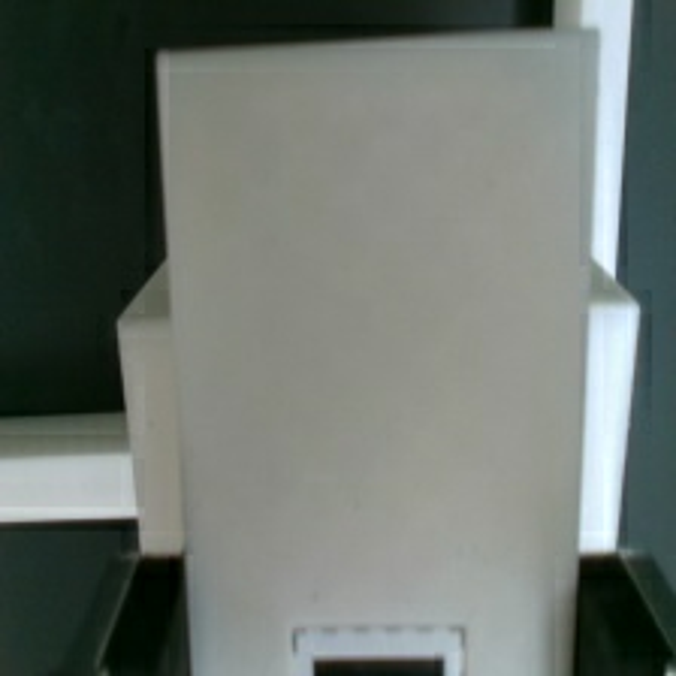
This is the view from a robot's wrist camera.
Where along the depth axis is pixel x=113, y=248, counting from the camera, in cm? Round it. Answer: Approximately 25 cm.
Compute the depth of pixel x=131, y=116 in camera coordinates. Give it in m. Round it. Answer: The camera is 0.23 m from pixel x=131, y=116.
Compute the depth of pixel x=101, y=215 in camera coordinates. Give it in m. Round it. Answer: I'd estimate 0.24 m.
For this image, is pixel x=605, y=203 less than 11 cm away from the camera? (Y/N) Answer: N.
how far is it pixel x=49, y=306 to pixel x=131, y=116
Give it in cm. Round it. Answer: Around 8 cm.
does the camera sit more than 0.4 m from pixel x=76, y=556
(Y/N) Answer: N.
